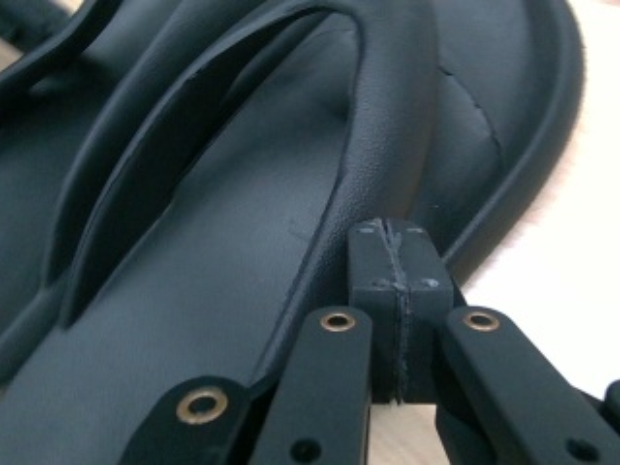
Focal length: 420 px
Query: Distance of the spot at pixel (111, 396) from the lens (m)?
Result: approx. 0.171 meters
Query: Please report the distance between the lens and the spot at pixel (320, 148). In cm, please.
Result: approx. 18.0 centimeters
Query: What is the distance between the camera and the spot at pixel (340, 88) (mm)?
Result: approx. 186 millimeters
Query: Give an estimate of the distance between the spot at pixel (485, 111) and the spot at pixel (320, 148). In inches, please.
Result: approx. 2.7 inches
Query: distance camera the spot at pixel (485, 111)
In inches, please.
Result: approx. 6.3 inches
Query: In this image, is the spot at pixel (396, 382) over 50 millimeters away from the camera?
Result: yes
